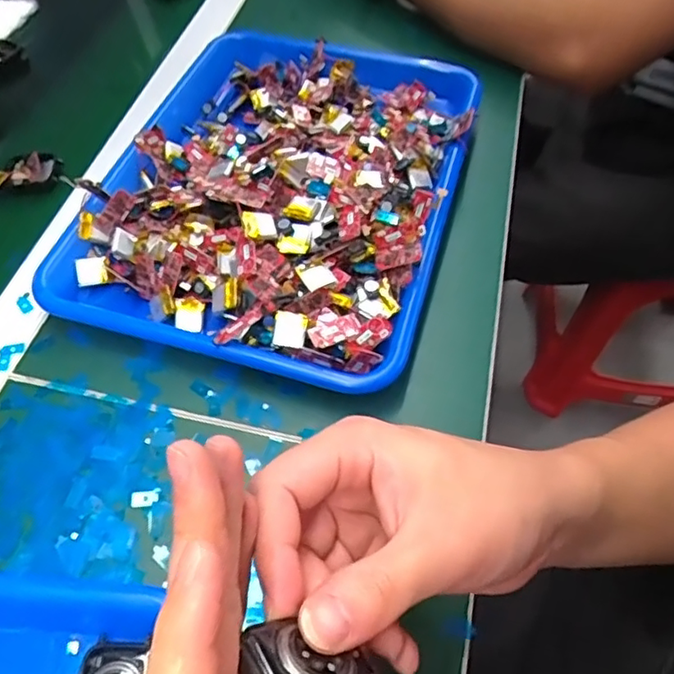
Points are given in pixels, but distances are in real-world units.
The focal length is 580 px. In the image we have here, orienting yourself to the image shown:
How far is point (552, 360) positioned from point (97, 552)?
900 millimetres

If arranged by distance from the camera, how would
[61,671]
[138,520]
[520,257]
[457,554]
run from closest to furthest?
1. [457,554]
2. [61,671]
3. [138,520]
4. [520,257]

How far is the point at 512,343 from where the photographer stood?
1041 millimetres

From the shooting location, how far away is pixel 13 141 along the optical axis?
117.0cm

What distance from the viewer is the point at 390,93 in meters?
0.510

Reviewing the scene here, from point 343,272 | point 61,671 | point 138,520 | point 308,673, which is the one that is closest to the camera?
point 308,673

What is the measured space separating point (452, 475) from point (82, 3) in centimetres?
140.9

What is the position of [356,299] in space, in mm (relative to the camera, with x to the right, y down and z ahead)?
(12, -24, 373)

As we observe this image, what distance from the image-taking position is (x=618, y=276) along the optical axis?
2.612 feet

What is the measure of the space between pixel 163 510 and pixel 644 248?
0.673 metres

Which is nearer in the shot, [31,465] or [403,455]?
[403,455]

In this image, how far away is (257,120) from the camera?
0.494m

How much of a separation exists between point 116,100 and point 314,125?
119.6cm

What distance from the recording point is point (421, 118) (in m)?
0.482

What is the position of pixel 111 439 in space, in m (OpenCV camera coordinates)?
(-0.135, 0.061, 0.347)

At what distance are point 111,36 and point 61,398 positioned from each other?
1.217m

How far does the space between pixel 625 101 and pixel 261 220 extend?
1.758 feet

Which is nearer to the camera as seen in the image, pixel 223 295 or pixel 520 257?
pixel 223 295

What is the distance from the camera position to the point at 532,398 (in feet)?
3.637

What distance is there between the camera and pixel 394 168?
16.70 inches

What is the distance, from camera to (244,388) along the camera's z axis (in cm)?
36.7

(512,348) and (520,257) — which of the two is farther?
(512,348)

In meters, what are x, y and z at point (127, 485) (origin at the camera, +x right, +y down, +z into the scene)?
(-0.119, 0.085, 0.332)
